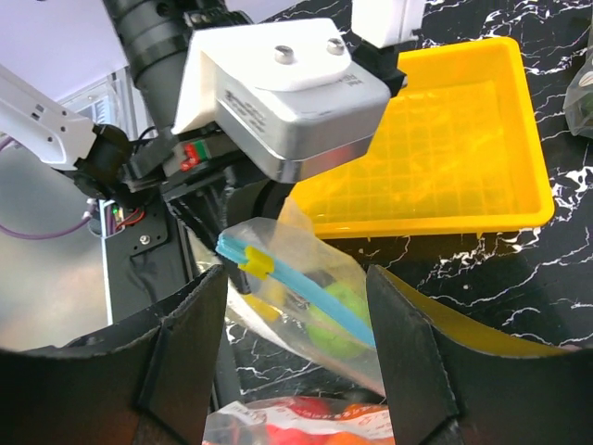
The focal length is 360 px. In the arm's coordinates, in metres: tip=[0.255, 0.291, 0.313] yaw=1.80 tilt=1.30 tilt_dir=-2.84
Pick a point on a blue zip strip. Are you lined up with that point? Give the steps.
Blue zip strip: at (229, 246)
Where the gripper would land if lowered vertically: (310, 289)
Gap right in the image ≈ -0.034 m
Gap up in the image ≈ 0.018 m
Image right, in the arm's axes = (cos(yaw), sin(yaw)) = (cos(1.80), sin(1.80)) = (-0.227, 0.974)
Image up, in the arm's axes = (-sin(yaw), cos(yaw)) = (-0.974, -0.227)
Move = gap right × image right + gap up × image up = -0.034 × (-0.227, 0.974) + 0.018 × (-0.974, -0.227) = (-0.010, -0.037) m
Goal = tip + move = (0.255, 0.291) + (-0.010, -0.037) = (0.245, 0.254) m
Length of the move = √((-0.010)² + (-0.037)²) = 0.038 m
Lined up (within 0.02 m)? 0.038 ≥ 0.02, so no
